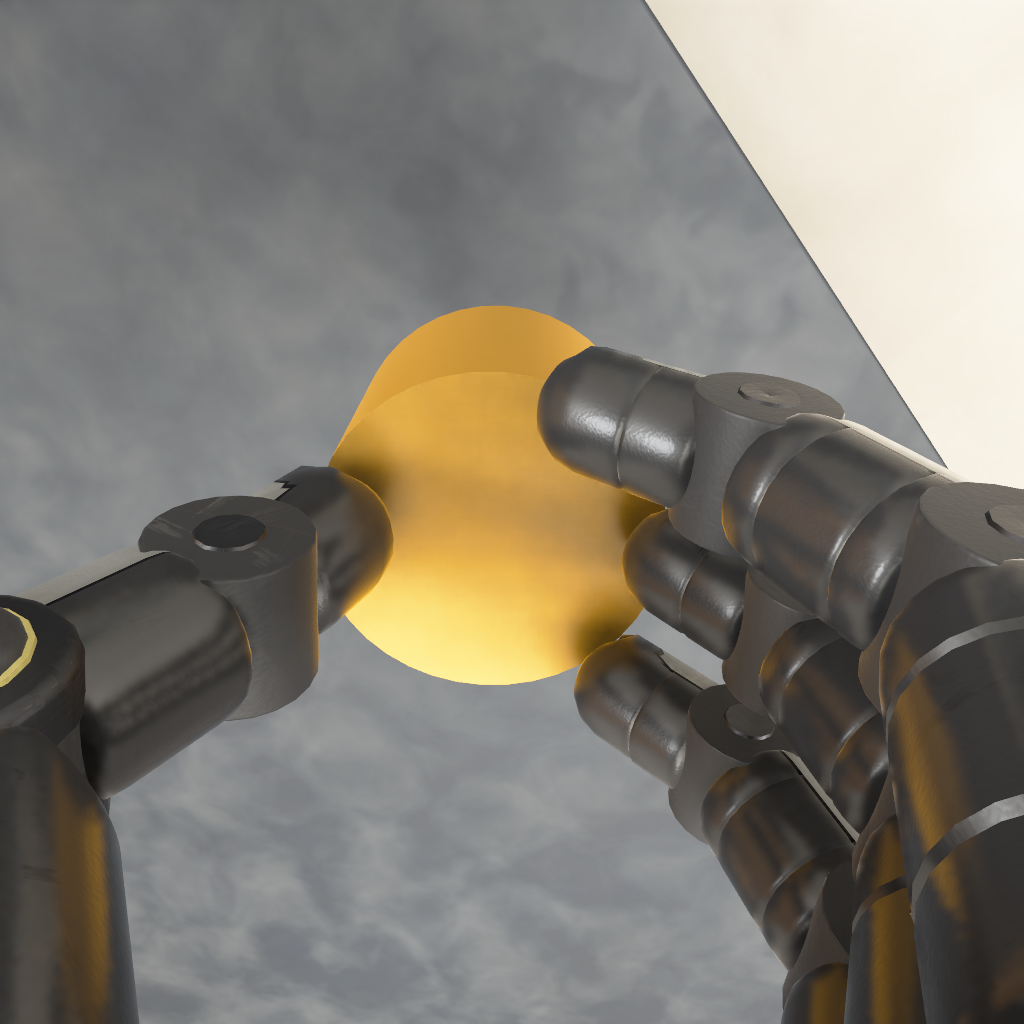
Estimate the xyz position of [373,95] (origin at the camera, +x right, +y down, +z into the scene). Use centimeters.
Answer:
(-4.7, -14.3, 29.1)

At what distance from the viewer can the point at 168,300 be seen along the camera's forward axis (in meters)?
0.327

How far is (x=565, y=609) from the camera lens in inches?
6.92

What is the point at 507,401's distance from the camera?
15.6 centimetres

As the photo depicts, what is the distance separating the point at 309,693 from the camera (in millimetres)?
417

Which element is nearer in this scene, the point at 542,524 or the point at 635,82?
the point at 542,524

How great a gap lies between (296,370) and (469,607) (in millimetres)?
195

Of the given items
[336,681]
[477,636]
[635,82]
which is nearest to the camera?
[477,636]

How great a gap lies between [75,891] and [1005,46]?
3.803ft

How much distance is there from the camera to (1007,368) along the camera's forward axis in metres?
1.093

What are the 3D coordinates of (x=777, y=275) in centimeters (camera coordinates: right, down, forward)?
(9.8, -8.8, 31.4)

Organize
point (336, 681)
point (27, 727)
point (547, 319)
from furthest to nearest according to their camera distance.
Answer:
point (336, 681), point (547, 319), point (27, 727)

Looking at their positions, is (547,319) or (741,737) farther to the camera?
(547,319)

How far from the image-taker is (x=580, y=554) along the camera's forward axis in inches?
6.69

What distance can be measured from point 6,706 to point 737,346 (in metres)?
0.289

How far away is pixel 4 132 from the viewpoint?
300 millimetres

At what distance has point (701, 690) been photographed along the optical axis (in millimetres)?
158

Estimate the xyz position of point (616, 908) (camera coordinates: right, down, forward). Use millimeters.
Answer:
(60, 226, 484)

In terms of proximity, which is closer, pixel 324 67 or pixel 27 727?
pixel 27 727

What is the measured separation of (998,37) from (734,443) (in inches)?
42.23

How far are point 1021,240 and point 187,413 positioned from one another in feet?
3.416

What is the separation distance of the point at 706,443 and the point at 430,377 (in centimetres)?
5.9

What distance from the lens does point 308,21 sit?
28.1cm
